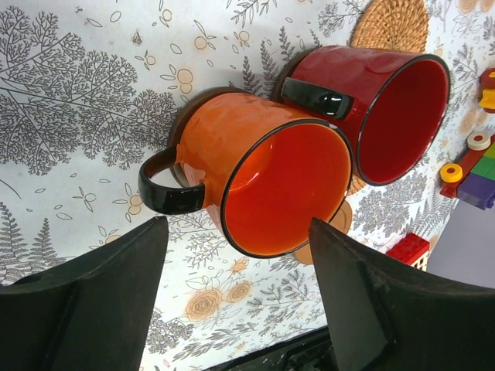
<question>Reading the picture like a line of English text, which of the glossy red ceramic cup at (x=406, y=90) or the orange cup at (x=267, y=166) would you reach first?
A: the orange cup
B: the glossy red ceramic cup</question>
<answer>A</answer>
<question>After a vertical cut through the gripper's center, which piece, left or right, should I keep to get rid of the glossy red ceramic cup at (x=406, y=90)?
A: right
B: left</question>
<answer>B</answer>
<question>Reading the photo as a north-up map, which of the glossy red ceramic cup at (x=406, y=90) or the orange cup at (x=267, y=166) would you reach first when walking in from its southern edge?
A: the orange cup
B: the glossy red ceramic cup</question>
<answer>A</answer>
